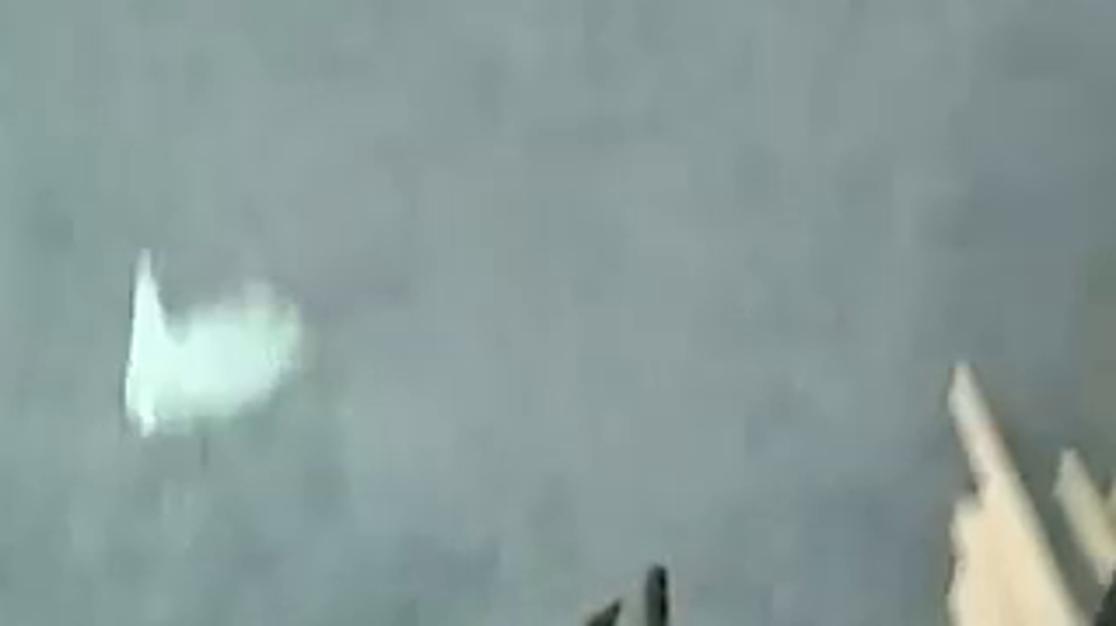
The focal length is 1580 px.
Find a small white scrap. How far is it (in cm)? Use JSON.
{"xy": [208, 354], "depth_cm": 35.1}
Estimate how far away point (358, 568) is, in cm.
33.6
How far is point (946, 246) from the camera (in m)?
0.350
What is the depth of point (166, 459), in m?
0.345
